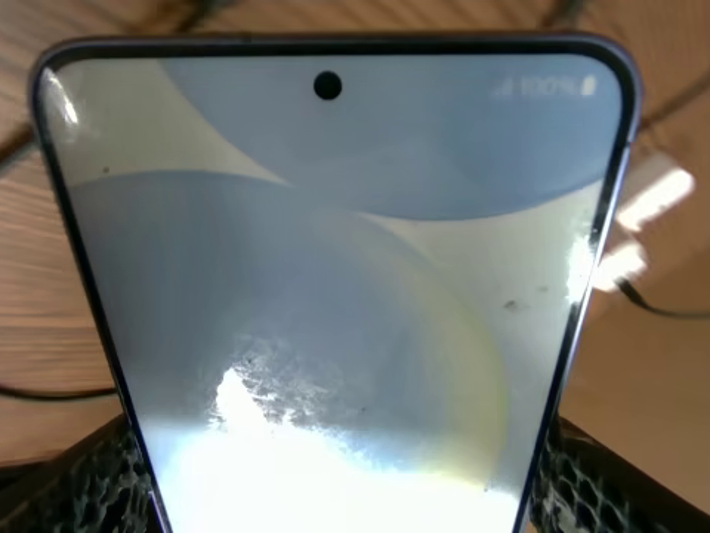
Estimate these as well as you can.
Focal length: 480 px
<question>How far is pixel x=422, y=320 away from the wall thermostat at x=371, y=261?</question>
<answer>No wall thermostat in this image</answer>
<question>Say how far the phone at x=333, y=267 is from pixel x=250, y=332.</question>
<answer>18 mm</answer>
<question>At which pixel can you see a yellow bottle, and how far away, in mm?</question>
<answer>No yellow bottle in view</answer>
